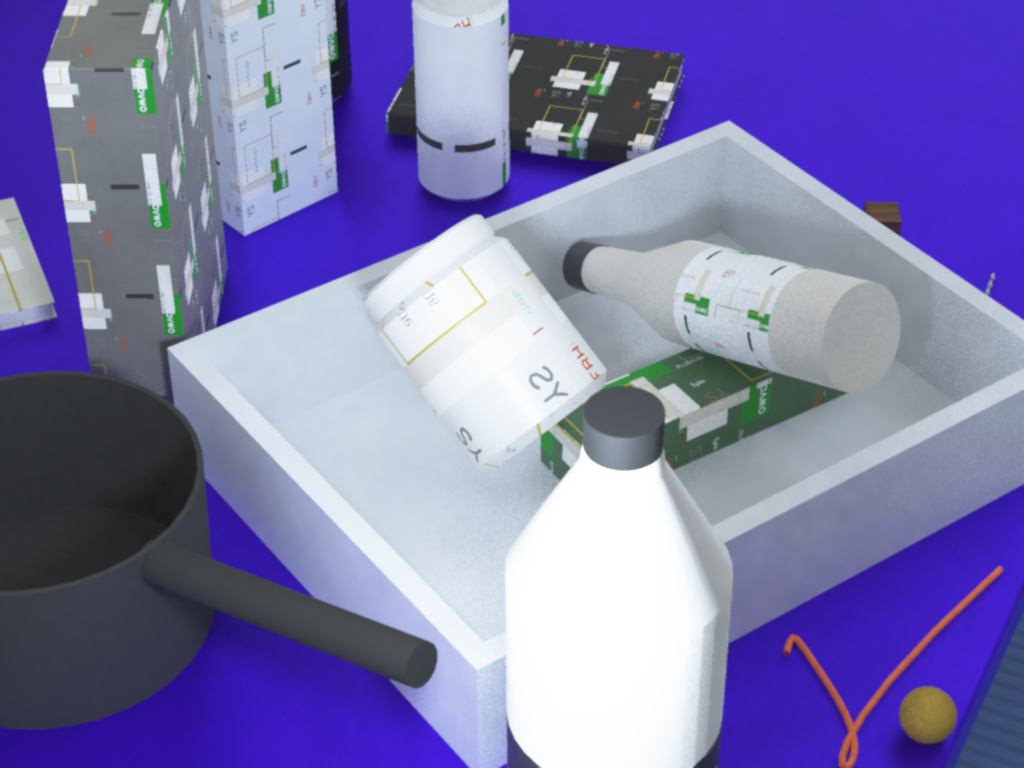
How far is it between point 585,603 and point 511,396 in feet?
1.088

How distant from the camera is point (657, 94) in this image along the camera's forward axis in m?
1.549

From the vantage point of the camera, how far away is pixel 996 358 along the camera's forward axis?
4.131 feet

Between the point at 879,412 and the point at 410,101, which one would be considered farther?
the point at 410,101

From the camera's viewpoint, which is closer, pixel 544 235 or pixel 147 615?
pixel 147 615

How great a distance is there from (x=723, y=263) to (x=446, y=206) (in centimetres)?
28.6

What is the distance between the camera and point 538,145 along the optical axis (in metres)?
1.517

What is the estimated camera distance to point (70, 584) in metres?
1.058

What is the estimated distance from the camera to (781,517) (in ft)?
3.693

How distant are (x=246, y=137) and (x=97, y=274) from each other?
209 millimetres

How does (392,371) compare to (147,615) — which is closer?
(147,615)

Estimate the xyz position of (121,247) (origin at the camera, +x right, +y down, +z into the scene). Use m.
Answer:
(-0.212, -0.074, 1.216)

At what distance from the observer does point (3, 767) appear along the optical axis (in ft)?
3.591

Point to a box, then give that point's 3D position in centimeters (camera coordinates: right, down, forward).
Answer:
(138,180), at (-19.8, -10.8, 118.9)

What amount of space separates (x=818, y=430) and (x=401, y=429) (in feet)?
0.786

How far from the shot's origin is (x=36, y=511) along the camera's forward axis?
1.234 metres

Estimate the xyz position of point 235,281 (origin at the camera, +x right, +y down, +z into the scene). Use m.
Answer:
(-0.174, -0.064, 1.407)

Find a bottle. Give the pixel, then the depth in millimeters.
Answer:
(750, 308), 1207 millimeters

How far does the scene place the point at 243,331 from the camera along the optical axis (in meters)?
1.243
